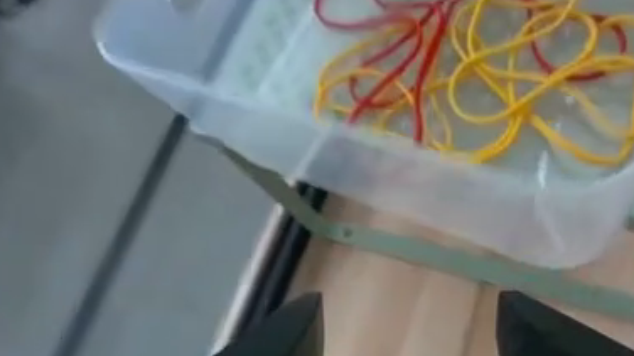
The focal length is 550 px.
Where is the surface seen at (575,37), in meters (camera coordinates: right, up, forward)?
(0.104, 0.056, 0.214)

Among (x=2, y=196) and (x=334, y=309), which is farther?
(x=2, y=196)

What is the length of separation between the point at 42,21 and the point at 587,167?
262.6 centimetres

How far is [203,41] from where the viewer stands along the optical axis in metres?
0.264

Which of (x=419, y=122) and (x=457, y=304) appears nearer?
(x=419, y=122)

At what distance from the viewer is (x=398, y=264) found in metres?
0.370

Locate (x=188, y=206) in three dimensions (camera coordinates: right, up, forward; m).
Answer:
(-0.374, -0.087, 1.638)

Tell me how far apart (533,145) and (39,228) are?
6.374ft

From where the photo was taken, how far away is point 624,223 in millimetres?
180

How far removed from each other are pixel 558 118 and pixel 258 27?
6.27 inches

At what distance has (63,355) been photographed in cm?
159.3

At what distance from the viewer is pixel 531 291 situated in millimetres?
323

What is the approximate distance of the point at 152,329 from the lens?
59.09 inches

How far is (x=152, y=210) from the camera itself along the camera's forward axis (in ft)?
5.538

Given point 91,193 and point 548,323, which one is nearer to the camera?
point 548,323

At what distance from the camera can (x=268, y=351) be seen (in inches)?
2.99

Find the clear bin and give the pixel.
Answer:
(376,176)

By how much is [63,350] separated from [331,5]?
161.8cm
